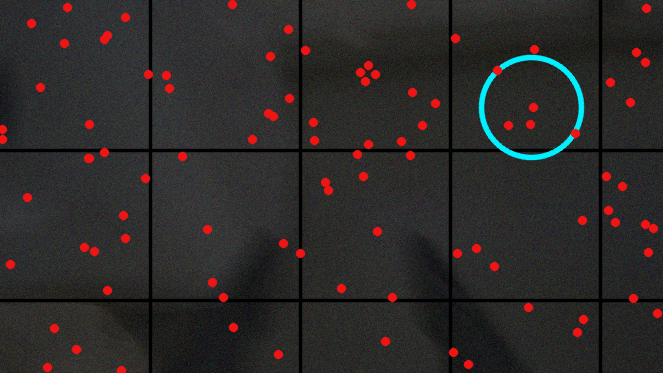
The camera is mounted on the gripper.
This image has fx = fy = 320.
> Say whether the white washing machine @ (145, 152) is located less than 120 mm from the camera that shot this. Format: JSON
{"result": false}
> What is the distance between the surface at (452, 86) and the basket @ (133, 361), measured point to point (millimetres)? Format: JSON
{"result_mm": 860}
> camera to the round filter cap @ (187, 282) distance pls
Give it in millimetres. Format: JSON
{"result_mm": 408}
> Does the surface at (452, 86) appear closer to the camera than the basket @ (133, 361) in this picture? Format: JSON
{"result": false}
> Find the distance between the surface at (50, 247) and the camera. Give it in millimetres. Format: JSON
{"result_mm": 347}
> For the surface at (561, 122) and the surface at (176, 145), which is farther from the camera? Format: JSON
{"result": "surface at (561, 122)"}
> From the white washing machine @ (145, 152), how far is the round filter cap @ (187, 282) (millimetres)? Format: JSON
{"result_mm": 212}
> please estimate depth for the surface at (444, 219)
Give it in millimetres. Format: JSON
{"result_mm": 535}
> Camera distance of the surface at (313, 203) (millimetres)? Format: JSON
{"result_mm": 597}
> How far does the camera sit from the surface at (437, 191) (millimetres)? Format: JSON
{"result_mm": 584}
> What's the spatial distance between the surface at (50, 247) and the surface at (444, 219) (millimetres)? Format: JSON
{"result_mm": 538}
